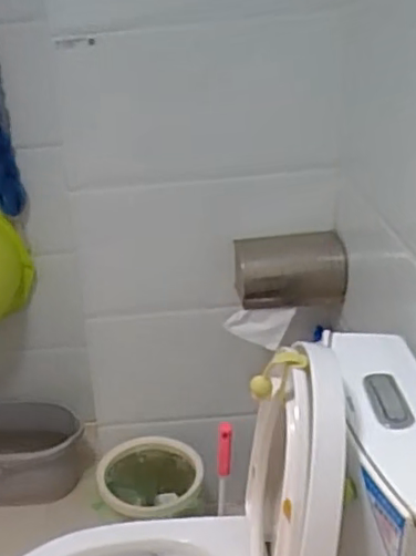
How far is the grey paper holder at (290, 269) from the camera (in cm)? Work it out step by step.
Endpoints: (234, 274), (347, 266)
Physical span ~ 23.3 cm
Apparent span = sqrt((347 - 234)**2 + (274 - 266)**2) = 113 px
Focal length ~ 680 px
Depth = focal length * physical span / apparent span = 680 * 23.3 / 113 = 140.2 cm
